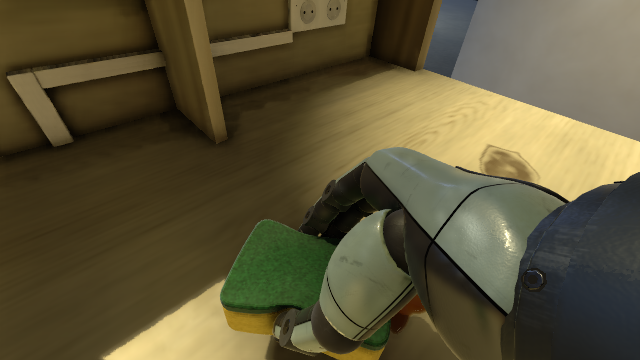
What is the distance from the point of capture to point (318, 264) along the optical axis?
173mm

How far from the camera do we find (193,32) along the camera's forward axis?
0.293 metres

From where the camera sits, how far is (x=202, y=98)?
34.8 centimetres

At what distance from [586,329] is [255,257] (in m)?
0.159

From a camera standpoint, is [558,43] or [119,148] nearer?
[119,148]

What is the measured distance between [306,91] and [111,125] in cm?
31.3

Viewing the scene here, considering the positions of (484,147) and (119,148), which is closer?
(119,148)

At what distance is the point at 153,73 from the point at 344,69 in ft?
1.254

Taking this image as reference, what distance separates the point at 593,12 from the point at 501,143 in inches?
51.18

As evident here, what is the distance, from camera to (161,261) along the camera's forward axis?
0.798 ft

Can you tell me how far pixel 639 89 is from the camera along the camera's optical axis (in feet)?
3.795

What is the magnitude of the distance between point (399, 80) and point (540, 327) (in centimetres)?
61.5

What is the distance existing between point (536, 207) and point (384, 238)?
40 millimetres

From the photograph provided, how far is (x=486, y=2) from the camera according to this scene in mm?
1411

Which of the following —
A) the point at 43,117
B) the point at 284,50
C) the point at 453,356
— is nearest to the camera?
the point at 453,356

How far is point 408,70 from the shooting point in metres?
0.646

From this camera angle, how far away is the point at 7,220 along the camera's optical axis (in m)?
0.267

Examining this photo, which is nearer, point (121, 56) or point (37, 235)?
point (37, 235)

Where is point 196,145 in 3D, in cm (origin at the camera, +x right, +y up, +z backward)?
(-16.6, 4.6, -37.7)

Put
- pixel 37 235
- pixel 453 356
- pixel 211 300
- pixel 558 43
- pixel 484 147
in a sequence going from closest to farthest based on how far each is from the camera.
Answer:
1. pixel 453 356
2. pixel 211 300
3. pixel 37 235
4. pixel 484 147
5. pixel 558 43

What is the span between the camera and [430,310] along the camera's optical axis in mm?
70

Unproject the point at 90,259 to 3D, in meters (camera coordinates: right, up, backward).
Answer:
(-0.197, -0.068, -0.241)

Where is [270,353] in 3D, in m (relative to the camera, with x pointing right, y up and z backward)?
(-0.034, -0.120, -0.194)
